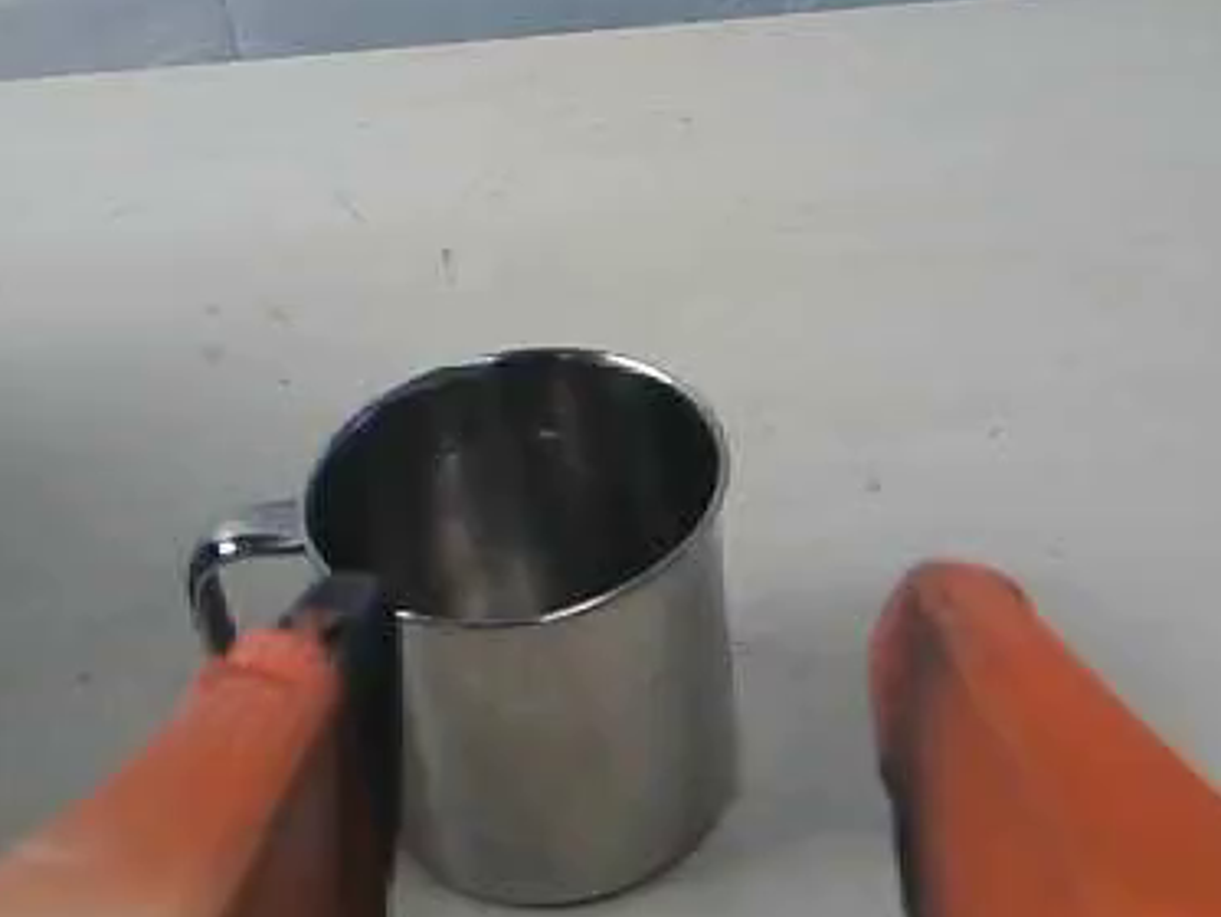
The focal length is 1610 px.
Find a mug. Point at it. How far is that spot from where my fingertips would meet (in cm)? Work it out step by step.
Where the fingertips would meet: at (659, 690), depth: about 12.0 cm
Mug: at (528, 623), depth: about 28.0 cm
Forward = object depth - fingertip depth = 28.0 - 12.0 = 16.0 cm
Right of the fingertips: about -2.3 cm
Down from the fingertips: about 3.1 cm
Distance = sqrt(forward^2 + right^2 + down^2) = sqrt(16.0^2 + (-2.3)^2 + 3.1^2) = 16.5 cm
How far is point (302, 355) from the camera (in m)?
0.501
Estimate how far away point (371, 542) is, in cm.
34.2
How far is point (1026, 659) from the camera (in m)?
0.100
